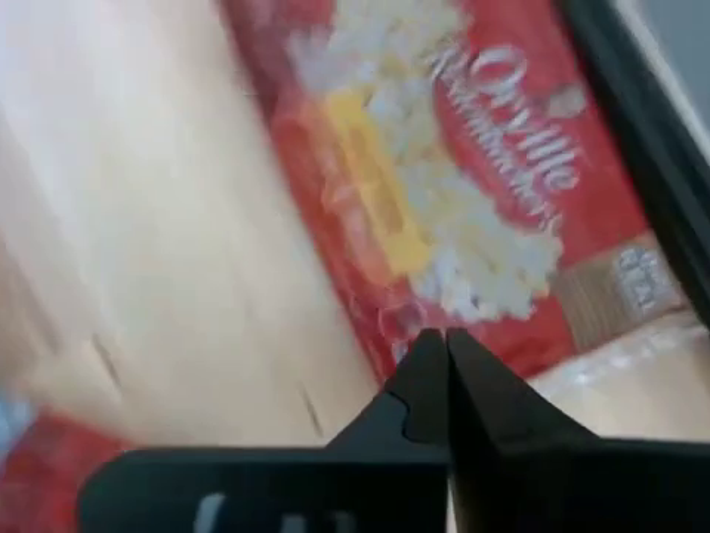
So how far away from us is the point at (490,382) in this picture? In cm, please. Answer in JSON.
Answer: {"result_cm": 7.6}
Say the depth of the point at (654,367). In cm, please. Answer in JSON.
Answer: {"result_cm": 14.9}
Which is nearer to the camera, would you say: the point at (262,502) or the point at (17,83)? Answer in JSON.
Answer: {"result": "point at (262,502)"}
